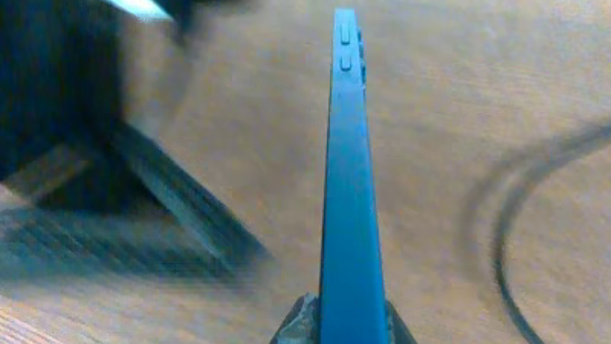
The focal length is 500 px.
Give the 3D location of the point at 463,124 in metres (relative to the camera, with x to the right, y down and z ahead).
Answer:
(0.092, -0.028, 0.281)

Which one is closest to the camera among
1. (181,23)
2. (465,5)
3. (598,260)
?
(181,23)

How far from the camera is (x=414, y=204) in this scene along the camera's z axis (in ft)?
0.860

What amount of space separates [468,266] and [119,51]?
17.9cm

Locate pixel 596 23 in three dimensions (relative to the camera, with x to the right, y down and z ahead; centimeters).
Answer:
(18.7, -9.5, 29.6)

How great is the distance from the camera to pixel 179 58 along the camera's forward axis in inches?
14.70

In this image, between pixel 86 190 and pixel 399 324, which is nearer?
pixel 399 324

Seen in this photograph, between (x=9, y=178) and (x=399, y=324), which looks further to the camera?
(x=9, y=178)

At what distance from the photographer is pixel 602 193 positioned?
0.238m

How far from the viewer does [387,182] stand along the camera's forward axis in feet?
0.897

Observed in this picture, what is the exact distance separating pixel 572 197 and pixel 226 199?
0.615ft

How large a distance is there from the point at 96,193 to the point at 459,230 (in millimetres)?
168

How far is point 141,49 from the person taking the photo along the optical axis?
39.0 centimetres

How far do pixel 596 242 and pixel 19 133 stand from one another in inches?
9.41

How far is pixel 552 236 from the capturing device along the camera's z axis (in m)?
0.234

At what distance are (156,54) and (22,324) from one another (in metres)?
0.200

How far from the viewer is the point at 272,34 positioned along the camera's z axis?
363 mm

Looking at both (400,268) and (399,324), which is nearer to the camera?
(399,324)

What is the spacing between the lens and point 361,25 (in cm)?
34.6

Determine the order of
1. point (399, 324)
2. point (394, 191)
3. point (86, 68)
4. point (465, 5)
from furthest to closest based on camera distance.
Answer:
point (465, 5)
point (394, 191)
point (86, 68)
point (399, 324)

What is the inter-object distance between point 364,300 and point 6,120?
119 mm

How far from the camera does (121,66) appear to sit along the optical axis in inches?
6.12

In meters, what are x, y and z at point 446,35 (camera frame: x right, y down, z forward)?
(0.095, -0.091, 0.321)
